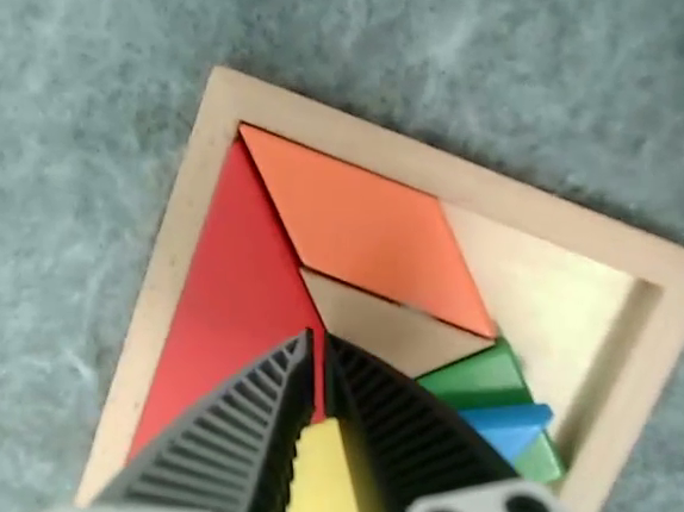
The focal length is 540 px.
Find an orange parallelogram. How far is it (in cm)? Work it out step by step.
Pixel: (371, 235)
Opposite edges: (347, 283), (388, 178)
Apparent size = √((388 - 347)² + (283 - 178)²) = 113 px
Real size ≈ 2.5 cm
Depth = focal length × real size / apparent size = 540 × 2.5 / 113 = 11.9 cm
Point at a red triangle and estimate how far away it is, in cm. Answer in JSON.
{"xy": [228, 312], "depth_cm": 12.7}
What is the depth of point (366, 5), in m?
0.117
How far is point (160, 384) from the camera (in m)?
0.132
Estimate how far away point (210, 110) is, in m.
0.118
